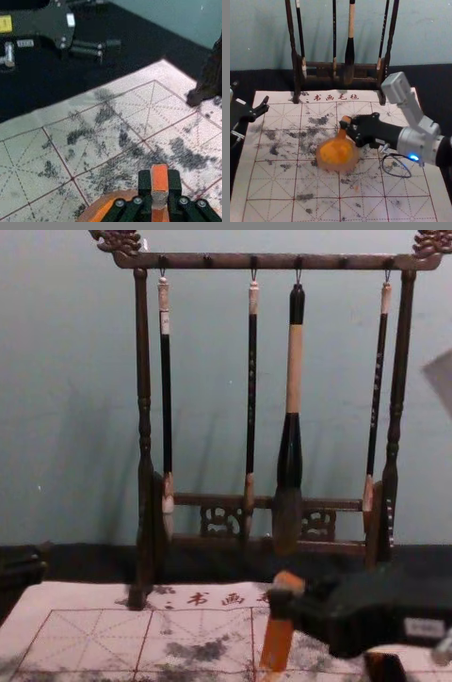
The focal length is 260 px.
As the crow flies, the block @ (160,178) to the spot at (139,54) is 15.6 inches.
The spot at (55,2) is at a depth of 13.0 inches.
A straight line from the spot at (213,79) to the spot at (142,164) would be 6.6 inches long.
